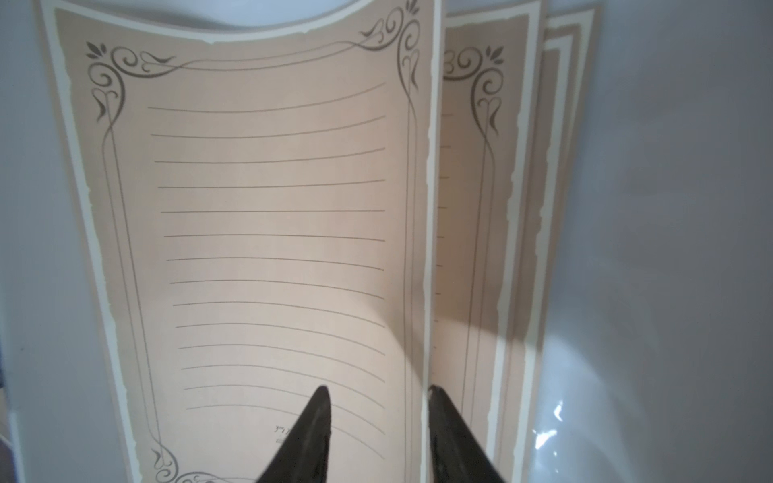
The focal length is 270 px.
To bring the jaws onto the top sheet at column 272, row 210 vertically in the wrist view, the gripper should travel 4.1 cm up.
To bring the tool in line with the top sheet at column 272, row 210, nudge it left.
The estimated depth of the top sheet at column 272, row 210 from the camera is 13.5 cm.
